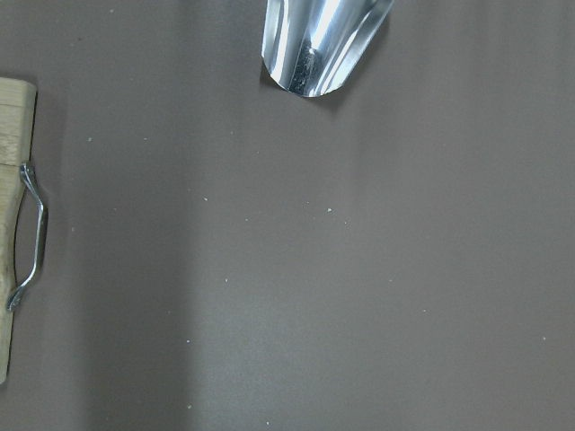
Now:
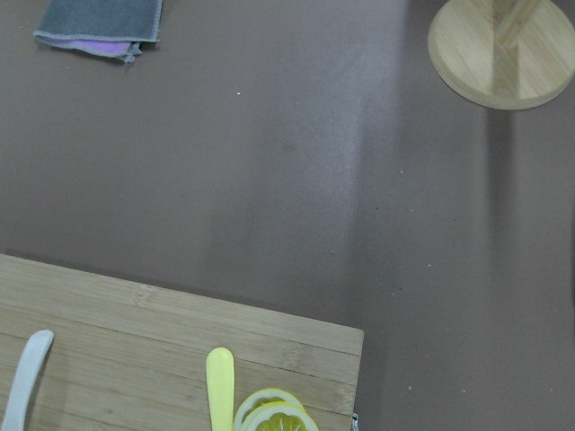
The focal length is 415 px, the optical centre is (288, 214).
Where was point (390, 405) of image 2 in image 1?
[70, 157]
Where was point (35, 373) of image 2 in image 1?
out of view
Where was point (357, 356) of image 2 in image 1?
[20, 108]
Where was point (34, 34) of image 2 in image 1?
out of view
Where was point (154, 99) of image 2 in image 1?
out of view
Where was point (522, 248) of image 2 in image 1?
out of view
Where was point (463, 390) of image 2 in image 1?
[144, 138]
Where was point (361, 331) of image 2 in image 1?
[25, 83]
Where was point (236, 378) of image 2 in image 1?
out of view
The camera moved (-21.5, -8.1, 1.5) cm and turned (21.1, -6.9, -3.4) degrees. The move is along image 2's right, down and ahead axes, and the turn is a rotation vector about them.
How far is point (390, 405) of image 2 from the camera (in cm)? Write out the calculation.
Same point in image 1: (70, 157)
Lens distortion: small
With the camera's turn undone = (70, 157) rotated by (-21.1, 6.9, 3.4) degrees = (127, 300)
Parallax in x = 127 − 390 = -263 px
Pixels from centre = 127 − 288 = -161 px
Depth = (focal length × move right − pixels from centre × move ahead) / parallax = (415 × (-21.5) − (-161) × 1.5) / (-263) = (-8922.5 − (-241.5)) / (-263) = -8681 / (-263) = 33.0 cm
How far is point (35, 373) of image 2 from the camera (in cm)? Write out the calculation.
Same point in image 1: out of view, so can't triangulate
Estimated depth ≈ 31.8 cm
